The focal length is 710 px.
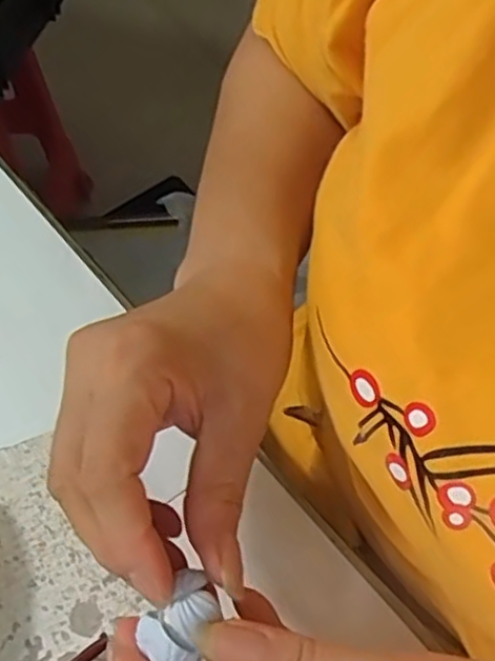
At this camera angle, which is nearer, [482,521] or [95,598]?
[482,521]

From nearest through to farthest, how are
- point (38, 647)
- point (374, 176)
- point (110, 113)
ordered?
point (374, 176) → point (38, 647) → point (110, 113)

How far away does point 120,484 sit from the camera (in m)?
0.203

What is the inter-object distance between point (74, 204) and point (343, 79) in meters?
1.288

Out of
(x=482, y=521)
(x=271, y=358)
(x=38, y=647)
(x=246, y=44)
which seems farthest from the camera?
(x=246, y=44)

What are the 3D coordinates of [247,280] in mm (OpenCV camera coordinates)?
(0, -17, 264)

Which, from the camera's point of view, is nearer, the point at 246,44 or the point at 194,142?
the point at 246,44

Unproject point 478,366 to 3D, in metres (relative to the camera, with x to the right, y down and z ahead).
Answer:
(0.064, 0.011, 0.202)

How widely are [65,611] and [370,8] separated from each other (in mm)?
250

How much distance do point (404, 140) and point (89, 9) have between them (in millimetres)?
1584

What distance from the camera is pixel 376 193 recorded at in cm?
22.0

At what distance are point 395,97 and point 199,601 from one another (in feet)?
0.527

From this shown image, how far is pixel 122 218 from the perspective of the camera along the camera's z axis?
1.076 meters

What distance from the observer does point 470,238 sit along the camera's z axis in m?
0.208

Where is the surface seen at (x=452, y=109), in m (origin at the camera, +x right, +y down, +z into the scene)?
(0.055, -0.058, 0.208)

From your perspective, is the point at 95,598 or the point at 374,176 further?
the point at 95,598

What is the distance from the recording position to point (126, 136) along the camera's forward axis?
5.642 ft

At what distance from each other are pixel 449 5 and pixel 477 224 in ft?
0.207

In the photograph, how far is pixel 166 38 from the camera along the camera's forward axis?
1.822 meters

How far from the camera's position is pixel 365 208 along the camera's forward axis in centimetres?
22.2

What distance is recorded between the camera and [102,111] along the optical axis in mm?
1675

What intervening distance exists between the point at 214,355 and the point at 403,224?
0.068 m

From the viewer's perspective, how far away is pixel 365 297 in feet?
0.736
